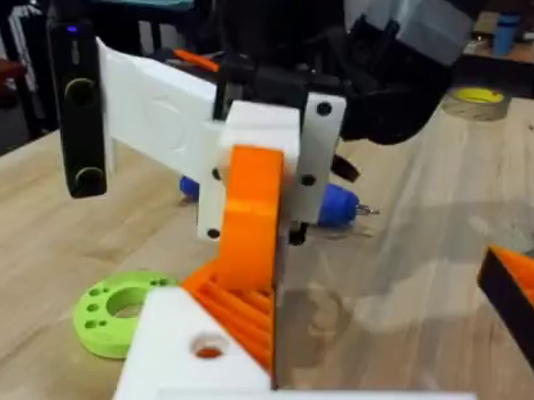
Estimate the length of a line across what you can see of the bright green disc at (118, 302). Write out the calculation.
True size ≈ 8.4 cm
Edge pixels: (86, 350), (142, 270)
Size in pixels = √((142 - 86)² + (350 - 270)²) = 98 px
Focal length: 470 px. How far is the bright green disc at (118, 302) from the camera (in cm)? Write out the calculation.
Distance = focal length × true size / size in pixels = 470 × 8.4 / 98 = 40.3 cm
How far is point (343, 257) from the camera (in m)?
0.465
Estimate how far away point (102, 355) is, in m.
0.355
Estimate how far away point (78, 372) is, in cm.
35.0
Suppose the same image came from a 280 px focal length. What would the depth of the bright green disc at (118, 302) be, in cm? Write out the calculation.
Distance = focal length × true size / size in pixels = 280 × 8.4 / 98 = 24.0 cm
